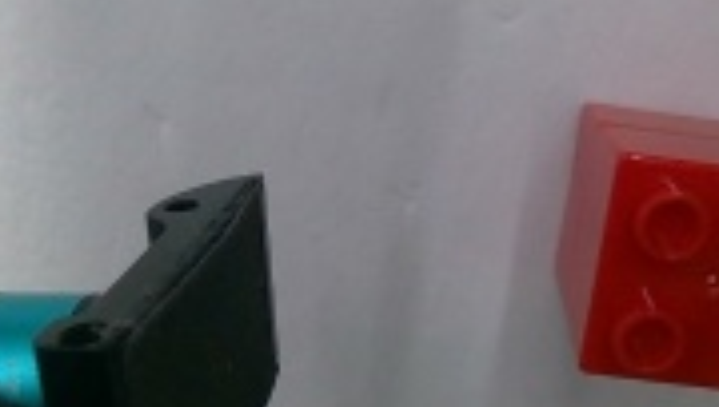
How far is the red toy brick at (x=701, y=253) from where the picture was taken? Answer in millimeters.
113 millimeters
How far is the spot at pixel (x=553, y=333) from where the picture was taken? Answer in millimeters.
161 millimeters
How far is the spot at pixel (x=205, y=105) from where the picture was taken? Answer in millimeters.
158 millimeters
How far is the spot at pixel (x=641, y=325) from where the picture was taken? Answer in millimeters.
115 millimeters
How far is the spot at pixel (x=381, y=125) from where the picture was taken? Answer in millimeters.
155 millimeters
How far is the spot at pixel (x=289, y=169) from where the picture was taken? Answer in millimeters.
159 millimeters
